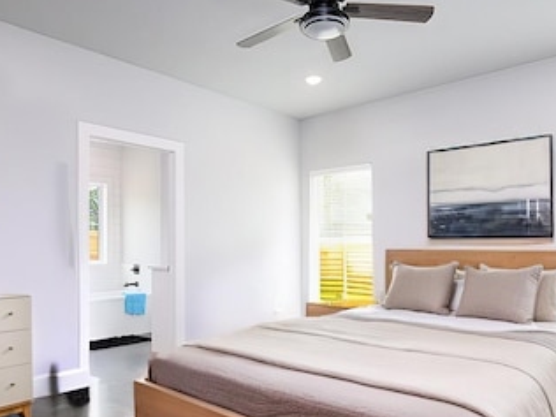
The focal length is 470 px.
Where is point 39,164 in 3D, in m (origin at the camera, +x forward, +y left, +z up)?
(3.75, 1.84, 0.32)

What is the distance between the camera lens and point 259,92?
16.5 feet

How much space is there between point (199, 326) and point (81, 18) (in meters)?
2.86

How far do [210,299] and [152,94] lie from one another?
2081mm

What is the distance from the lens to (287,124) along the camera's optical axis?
5892 mm

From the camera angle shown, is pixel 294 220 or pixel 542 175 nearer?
pixel 542 175

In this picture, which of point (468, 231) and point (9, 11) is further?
point (468, 231)

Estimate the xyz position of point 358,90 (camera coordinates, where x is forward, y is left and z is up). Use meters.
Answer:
(4.97, -0.84, 1.19)

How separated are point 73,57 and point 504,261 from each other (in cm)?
403

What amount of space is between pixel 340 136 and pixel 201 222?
196 centimetres

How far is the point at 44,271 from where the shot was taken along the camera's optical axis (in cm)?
370

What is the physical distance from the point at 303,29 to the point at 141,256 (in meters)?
4.32

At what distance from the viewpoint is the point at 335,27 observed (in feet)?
8.45

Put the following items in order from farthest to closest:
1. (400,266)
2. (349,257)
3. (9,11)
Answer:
(349,257) → (400,266) → (9,11)

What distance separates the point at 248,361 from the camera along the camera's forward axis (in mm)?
2440

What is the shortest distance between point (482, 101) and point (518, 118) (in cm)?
38

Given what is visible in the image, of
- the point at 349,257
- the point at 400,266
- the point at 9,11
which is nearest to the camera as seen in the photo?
the point at 9,11

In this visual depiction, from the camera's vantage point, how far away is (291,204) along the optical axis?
5.84m

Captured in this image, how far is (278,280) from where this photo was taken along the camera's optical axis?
5584 mm

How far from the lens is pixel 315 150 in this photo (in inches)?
230

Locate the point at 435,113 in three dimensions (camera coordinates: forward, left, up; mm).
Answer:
(4798, -1591, 935)

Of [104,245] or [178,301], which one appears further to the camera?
[104,245]

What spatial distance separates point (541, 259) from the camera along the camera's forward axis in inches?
154
